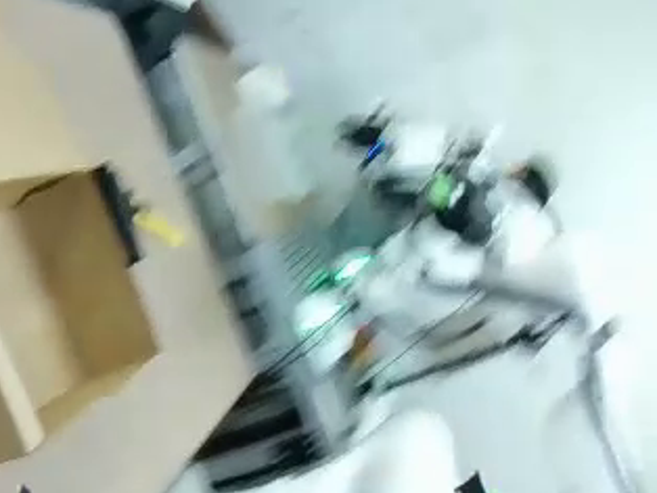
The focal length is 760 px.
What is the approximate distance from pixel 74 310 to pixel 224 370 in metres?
0.395

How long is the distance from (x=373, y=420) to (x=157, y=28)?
182.8 cm

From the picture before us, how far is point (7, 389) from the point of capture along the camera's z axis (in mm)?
445

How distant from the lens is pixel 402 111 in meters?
3.376

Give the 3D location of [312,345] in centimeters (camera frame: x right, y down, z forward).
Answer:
(-3.8, 25.6, 195.3)

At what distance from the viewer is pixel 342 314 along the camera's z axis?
2.101m

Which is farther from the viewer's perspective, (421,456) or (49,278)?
(421,456)

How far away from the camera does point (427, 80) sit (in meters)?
3.336

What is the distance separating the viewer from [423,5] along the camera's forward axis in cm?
326.6

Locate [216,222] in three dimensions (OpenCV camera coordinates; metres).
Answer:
(-0.272, -0.060, 1.842)

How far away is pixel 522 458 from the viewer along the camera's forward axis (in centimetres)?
362.8

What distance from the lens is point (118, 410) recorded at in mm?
735

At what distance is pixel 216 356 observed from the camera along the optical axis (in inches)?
40.34

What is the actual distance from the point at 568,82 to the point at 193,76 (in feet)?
6.663

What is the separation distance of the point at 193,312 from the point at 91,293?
336 mm

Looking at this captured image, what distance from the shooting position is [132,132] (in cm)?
100.7

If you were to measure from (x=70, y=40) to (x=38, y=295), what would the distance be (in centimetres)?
40.7

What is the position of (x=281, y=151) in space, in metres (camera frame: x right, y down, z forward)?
(-0.143, -0.297, 2.352)

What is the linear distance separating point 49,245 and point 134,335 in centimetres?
11.8

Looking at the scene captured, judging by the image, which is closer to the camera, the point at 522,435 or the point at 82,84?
the point at 82,84

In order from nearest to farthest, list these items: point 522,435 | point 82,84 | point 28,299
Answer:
point 28,299 < point 82,84 < point 522,435

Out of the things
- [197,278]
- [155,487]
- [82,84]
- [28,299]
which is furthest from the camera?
[197,278]

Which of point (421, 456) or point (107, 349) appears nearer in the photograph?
point (107, 349)
